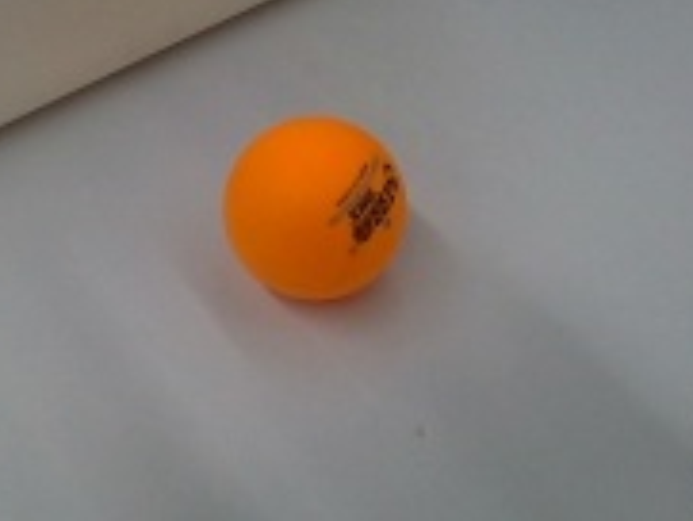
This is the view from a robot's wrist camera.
What's the spatial distance between the spot at pixel (503, 519) and the spot at pixel (312, 139) (meters)?
0.085
The spot at pixel (70, 235) is how far from the camera (meters)?
0.203
What's the range from the camera to the spot at pixel (235, 427) (meters)?
0.176
please estimate depth for the spot at pixel (312, 139)
Report lengths in meters.
0.176
What distance separates the spot at pixel (423, 289) from the camera (meters)?
0.201
How far away does the spot at pixel (128, 139) sit from the point where this was shot (meters)?
0.223
Please tell me the depth of the spot at pixel (503, 519) as seen from the camera. Report lengths in meters.
0.169
